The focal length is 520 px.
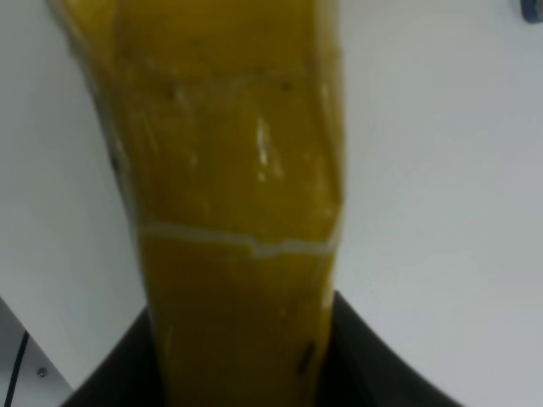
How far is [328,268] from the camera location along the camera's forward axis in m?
0.275

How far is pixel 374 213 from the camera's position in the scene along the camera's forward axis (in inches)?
10.97

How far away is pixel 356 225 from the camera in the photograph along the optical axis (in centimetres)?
28.0

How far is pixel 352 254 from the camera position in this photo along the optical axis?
0.284 m

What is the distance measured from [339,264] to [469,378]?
10.5cm

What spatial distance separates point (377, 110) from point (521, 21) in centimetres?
8.0

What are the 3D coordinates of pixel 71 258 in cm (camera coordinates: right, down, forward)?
(-10.9, 2.3, 28.0)

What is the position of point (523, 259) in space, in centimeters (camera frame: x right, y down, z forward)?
(13.5, 2.4, 28.8)

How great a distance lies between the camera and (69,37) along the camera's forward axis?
0.814 ft

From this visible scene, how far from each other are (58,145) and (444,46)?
199mm

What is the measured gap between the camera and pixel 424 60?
260mm

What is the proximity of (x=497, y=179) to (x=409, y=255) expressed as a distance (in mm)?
61

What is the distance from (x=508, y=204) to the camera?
28.0cm

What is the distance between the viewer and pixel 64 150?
0.266 m

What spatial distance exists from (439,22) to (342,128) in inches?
2.72

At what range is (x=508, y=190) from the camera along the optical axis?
0.912 ft

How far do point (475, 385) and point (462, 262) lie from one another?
0.077 metres

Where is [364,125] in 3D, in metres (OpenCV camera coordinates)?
(0.045, -0.045, 0.267)
